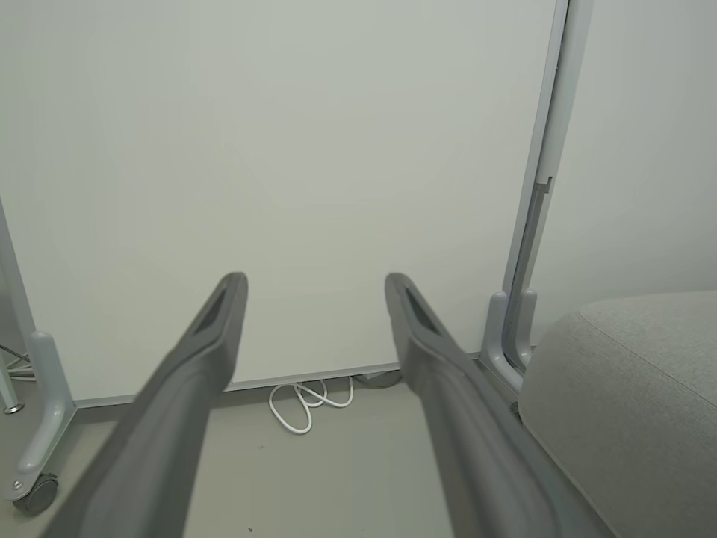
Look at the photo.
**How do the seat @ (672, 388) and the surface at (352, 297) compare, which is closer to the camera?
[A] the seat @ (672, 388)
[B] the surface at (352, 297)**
A

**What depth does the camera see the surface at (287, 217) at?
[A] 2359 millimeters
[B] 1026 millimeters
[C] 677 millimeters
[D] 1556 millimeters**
C

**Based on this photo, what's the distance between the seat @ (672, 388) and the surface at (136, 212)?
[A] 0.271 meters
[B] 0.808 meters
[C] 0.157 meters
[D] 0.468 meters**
B

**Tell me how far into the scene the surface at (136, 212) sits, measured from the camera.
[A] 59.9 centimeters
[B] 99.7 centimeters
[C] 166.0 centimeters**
A

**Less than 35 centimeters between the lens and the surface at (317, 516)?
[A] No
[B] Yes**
A

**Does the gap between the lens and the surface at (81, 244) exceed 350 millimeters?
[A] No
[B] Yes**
B

